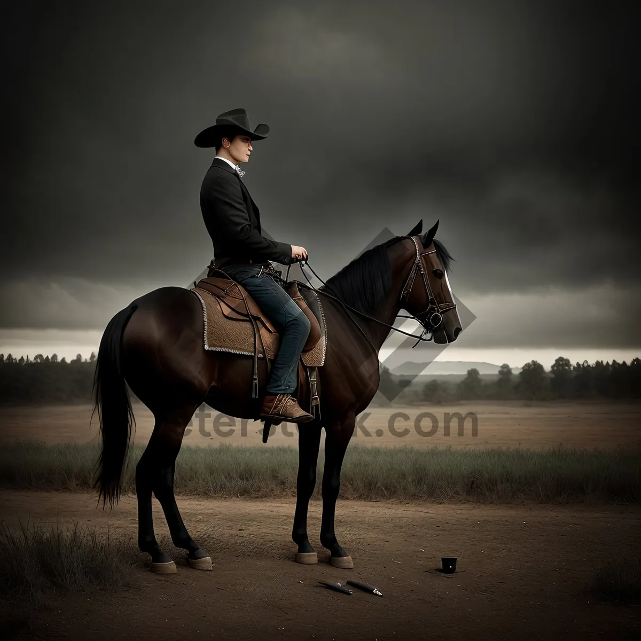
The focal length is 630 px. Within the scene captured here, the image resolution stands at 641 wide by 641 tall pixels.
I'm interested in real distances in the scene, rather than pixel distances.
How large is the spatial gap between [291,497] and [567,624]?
5067 millimetres

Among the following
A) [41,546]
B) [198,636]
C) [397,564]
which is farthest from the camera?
[397,564]

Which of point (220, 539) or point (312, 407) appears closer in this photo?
point (312, 407)

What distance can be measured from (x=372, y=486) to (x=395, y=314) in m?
3.90

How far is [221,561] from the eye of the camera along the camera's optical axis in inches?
224

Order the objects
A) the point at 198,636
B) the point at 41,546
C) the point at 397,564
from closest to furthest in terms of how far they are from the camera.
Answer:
the point at 198,636 → the point at 41,546 → the point at 397,564

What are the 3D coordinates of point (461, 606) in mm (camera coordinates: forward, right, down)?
(4973, 1115, 2266)

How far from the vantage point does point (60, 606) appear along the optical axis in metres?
4.46

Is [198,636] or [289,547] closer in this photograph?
[198,636]

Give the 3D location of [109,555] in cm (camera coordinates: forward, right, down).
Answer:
(503, -169, 189)

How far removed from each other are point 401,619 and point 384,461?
5.22 metres

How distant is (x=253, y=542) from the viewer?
21.0 feet

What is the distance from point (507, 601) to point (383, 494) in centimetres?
403

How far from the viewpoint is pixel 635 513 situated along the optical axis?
8109mm

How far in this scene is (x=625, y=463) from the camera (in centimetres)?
971

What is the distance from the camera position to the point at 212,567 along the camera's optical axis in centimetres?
544

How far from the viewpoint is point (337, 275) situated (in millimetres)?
6152

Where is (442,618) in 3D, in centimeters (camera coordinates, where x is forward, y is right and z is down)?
(474, 92, 225)

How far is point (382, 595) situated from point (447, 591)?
0.61m

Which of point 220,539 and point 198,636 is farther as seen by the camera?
point 220,539

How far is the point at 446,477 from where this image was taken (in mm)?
9250

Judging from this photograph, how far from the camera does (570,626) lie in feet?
15.4

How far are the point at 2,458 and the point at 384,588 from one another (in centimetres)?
749
